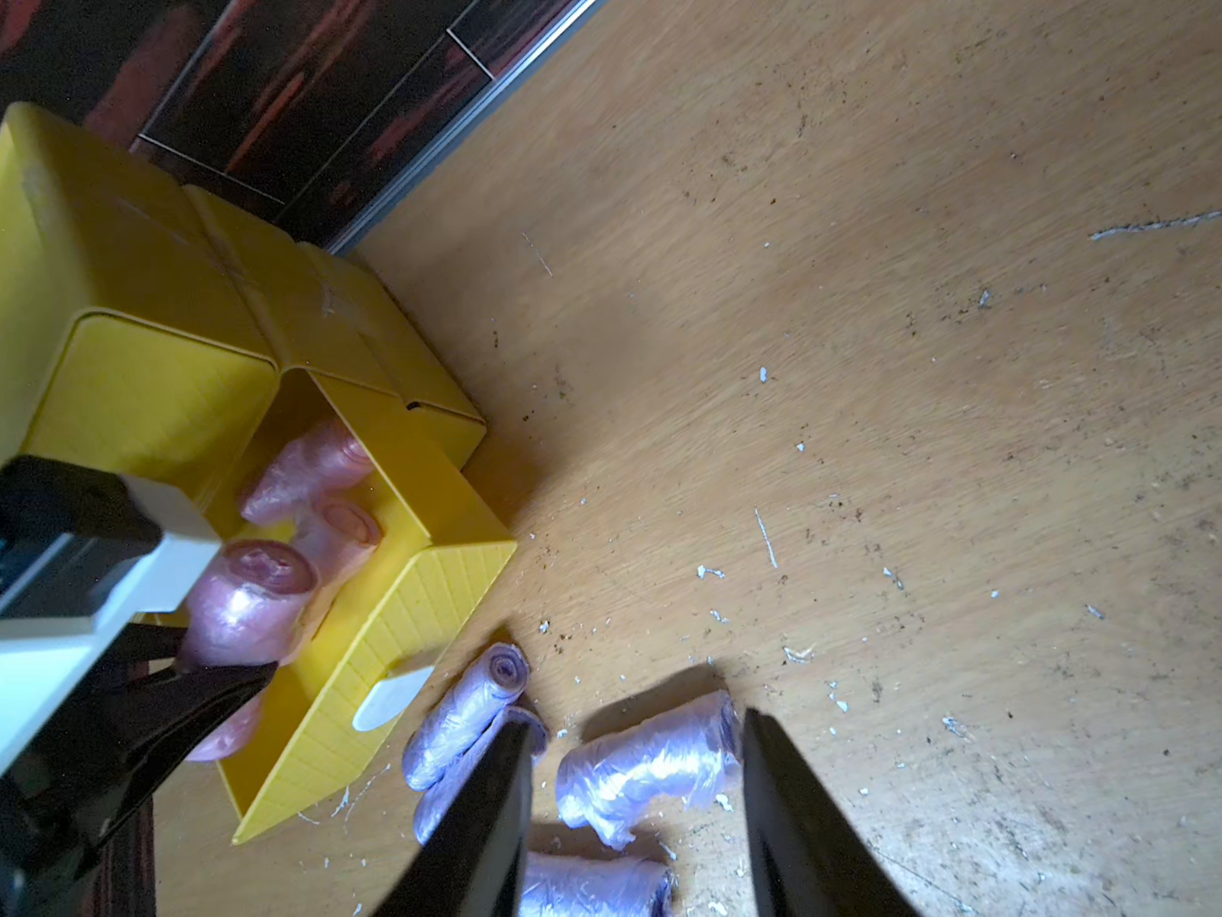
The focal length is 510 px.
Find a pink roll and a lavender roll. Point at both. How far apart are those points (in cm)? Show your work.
Pink roll: at (321, 463), depth ≈ 29.7 cm
Lavender roll: at (495, 679), depth ≈ 32.0 cm
Gap across the image ≈ 15.8 cm
Depth gap = 32.0 - 29.7 = 2.3 cm
Total distance = sqrt(gap across the image^2 + depth gap^2) = sqrt(15.8^2 + 2.3^2) = 16.0 cm
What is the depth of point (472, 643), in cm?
37.0
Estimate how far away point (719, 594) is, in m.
0.29
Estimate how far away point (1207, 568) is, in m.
0.20
